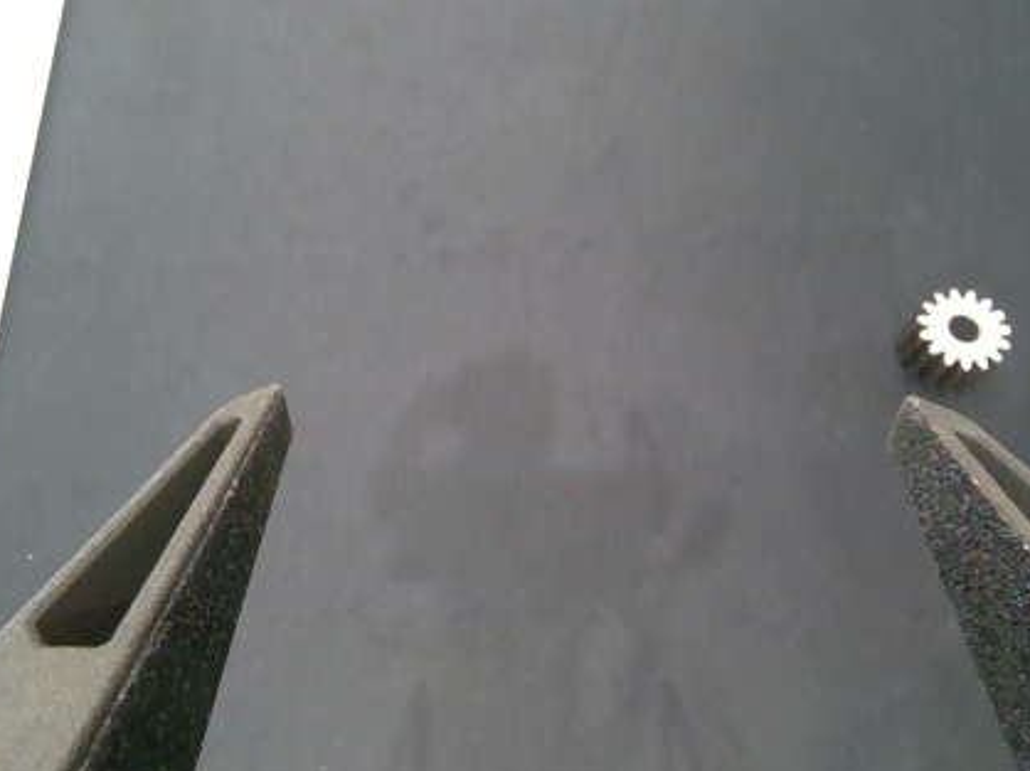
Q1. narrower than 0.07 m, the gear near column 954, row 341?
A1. Yes

